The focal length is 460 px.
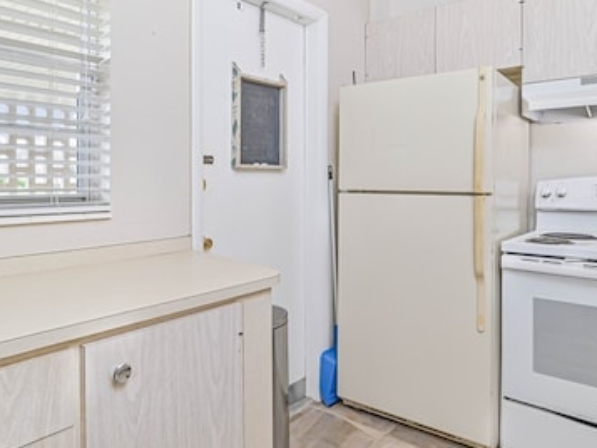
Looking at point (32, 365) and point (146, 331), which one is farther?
point (146, 331)

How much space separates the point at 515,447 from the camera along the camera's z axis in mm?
2056

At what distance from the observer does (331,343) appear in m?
2.75

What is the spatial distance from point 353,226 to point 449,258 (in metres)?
0.54

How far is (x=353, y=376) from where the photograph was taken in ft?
8.24

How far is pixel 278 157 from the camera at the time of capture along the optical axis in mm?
2466

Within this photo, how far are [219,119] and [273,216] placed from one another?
0.58 metres

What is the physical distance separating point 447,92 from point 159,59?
4.11 ft

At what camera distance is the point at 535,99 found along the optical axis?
2142 millimetres

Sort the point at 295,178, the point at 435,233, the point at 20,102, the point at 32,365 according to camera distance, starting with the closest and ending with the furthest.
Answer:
the point at 32,365
the point at 20,102
the point at 435,233
the point at 295,178

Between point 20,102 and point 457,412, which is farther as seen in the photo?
point 457,412

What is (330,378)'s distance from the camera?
2585 millimetres

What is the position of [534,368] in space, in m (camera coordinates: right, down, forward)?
(1.01, 0.61, 1.99)

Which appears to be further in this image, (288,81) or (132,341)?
(288,81)

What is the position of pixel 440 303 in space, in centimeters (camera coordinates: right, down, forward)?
(66, 36, 216)

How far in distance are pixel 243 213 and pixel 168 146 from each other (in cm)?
61

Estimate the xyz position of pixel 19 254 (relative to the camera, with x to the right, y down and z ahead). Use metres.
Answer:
(-0.84, 0.09, 1.44)

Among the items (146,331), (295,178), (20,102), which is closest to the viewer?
(146,331)

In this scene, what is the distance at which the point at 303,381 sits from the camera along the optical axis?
2.64 metres

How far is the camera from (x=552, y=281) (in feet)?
6.30

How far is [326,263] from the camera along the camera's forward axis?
8.81 feet

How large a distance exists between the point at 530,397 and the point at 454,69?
1.62 m

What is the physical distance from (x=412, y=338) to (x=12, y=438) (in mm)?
1743
